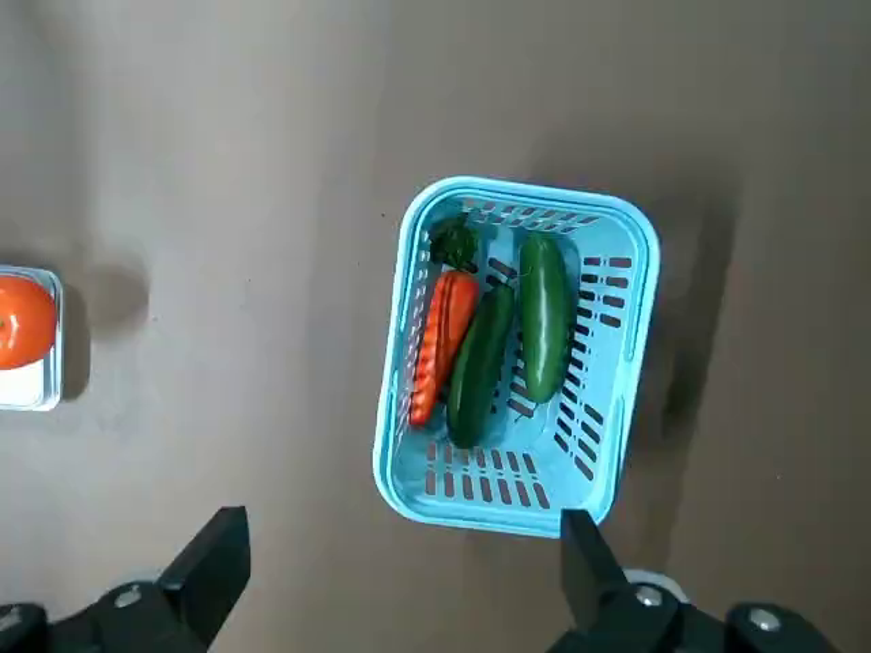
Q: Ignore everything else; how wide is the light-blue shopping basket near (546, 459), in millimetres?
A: 200 mm
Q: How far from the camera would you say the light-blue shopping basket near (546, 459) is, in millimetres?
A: 534 mm
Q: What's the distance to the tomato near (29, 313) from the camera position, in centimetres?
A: 47.0 cm
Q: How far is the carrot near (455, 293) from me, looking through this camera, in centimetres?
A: 50.9 cm
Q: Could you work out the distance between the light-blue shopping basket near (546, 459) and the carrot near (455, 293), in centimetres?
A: 19.3 cm
